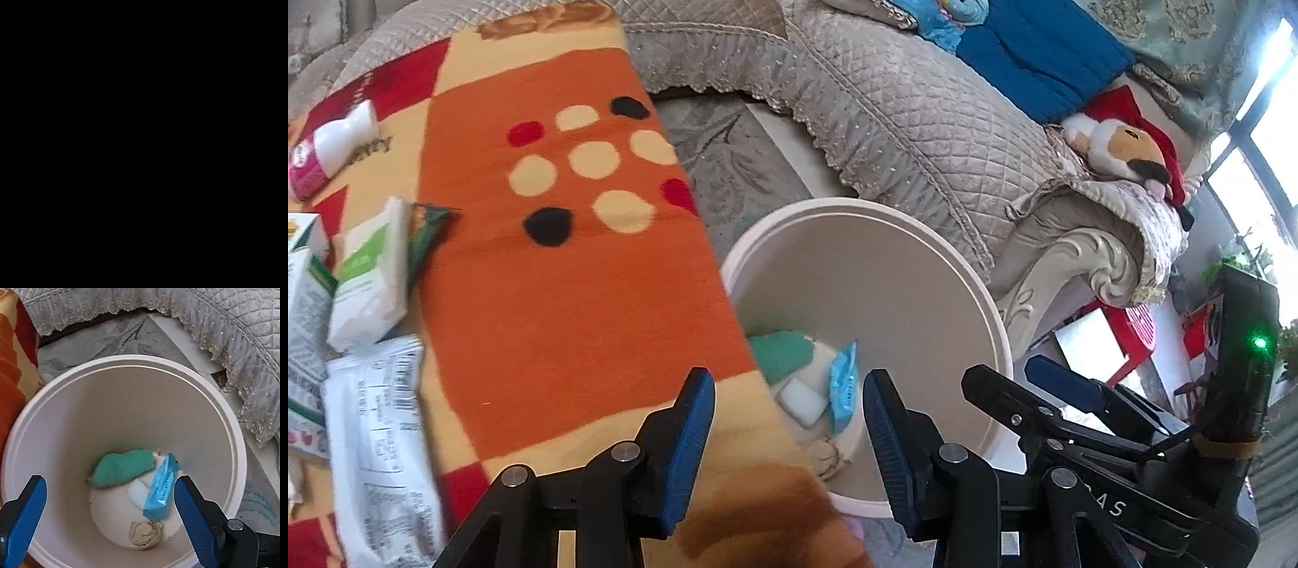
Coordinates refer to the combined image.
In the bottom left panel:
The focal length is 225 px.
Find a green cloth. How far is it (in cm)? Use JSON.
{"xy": [123, 468], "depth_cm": 42.5}
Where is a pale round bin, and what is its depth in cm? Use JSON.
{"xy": [18, 441], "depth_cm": 25.7}
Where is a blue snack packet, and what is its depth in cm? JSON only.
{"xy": [161, 488], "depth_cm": 39.0}
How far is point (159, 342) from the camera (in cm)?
92.7
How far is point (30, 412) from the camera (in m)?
0.275
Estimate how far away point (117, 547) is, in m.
0.368
